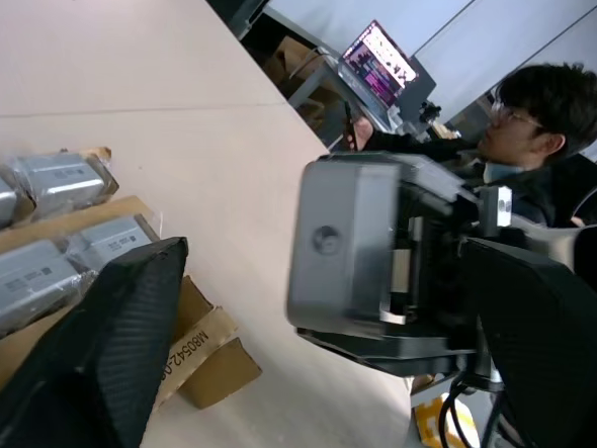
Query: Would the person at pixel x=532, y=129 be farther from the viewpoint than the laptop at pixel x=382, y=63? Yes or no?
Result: no
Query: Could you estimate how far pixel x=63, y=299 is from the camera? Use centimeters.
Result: About 16.7 cm from the camera.
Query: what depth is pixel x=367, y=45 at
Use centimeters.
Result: The camera is 149.3 cm from pixel x=367, y=45.
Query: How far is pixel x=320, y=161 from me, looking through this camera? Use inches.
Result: Pixel x=320, y=161 sits about 4.3 in away.
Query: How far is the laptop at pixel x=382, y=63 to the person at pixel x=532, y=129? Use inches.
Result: They're about 30.6 in apart.
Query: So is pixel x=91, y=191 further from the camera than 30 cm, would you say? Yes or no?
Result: no
